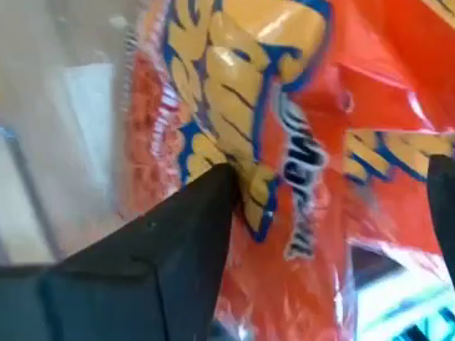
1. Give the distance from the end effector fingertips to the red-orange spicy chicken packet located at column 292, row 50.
4.2 cm.
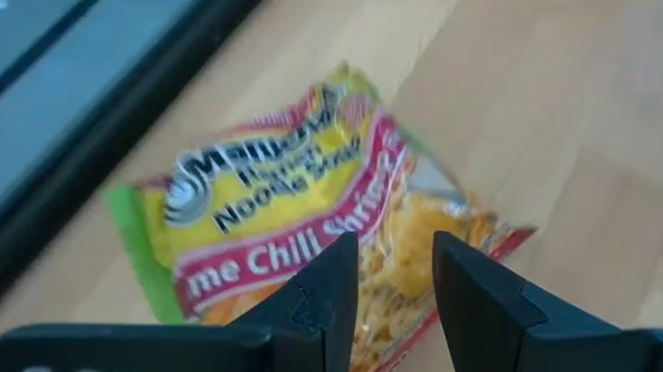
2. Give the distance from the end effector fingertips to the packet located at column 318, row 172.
6.1 cm.
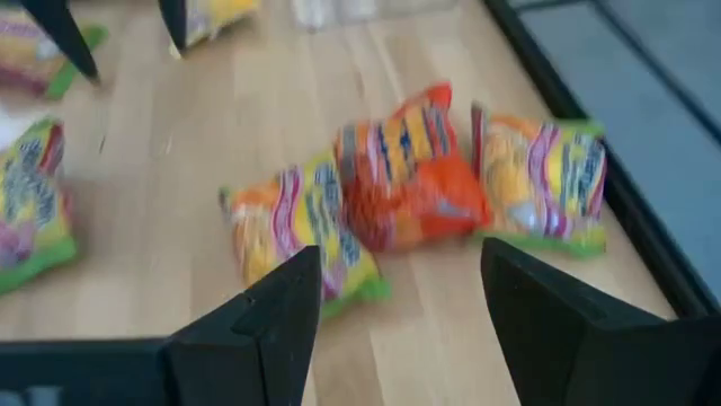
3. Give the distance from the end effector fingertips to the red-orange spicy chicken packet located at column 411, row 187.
18.7 cm.
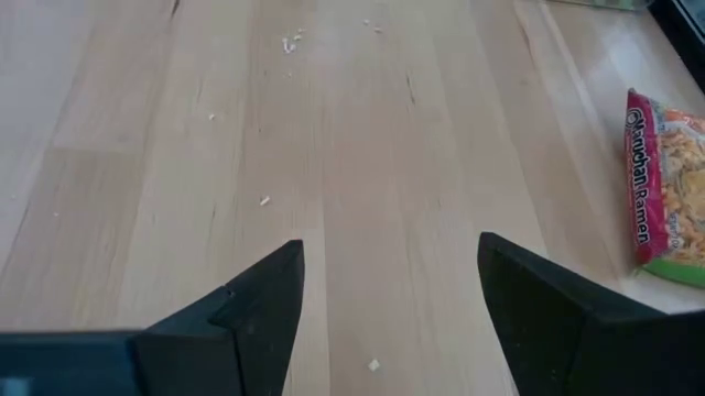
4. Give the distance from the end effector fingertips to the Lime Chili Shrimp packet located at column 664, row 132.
25.2 cm.
